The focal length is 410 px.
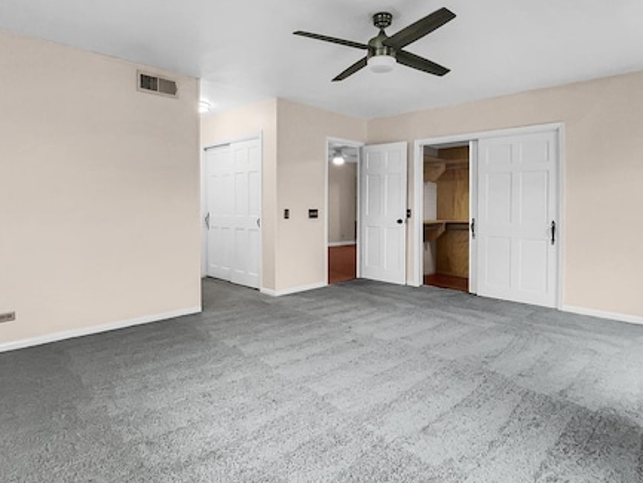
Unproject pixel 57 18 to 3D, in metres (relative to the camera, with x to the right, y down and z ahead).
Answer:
(-2.13, -1.79, 3.51)

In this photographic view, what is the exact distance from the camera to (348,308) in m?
5.00

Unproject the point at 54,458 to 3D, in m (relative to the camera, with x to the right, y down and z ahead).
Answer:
(-1.32, 1.08, 2.01)

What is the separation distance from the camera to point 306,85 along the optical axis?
5176 mm

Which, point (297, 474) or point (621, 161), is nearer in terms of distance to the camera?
point (297, 474)

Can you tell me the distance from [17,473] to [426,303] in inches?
171

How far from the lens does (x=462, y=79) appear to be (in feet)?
15.7

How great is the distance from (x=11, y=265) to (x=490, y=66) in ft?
16.5

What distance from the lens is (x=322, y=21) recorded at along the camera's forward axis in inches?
136

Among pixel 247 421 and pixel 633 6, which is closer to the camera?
pixel 247 421

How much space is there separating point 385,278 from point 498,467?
4.95 m

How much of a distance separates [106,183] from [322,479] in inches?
146

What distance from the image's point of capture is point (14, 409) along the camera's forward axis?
2547 mm

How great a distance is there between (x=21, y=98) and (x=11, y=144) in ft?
1.40

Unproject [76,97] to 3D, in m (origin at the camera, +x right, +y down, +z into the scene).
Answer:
(-2.33, -1.36, 4.09)

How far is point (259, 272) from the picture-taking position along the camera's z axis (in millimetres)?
6118

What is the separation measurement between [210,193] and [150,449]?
5558 mm

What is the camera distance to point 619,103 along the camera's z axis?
4385 mm

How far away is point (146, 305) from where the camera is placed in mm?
4565

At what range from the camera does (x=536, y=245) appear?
5.10 metres

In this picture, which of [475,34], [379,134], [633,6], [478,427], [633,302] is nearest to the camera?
[478,427]

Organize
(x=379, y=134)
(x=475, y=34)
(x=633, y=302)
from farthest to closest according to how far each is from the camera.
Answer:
1. (x=379, y=134)
2. (x=633, y=302)
3. (x=475, y=34)

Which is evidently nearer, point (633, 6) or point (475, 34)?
point (633, 6)
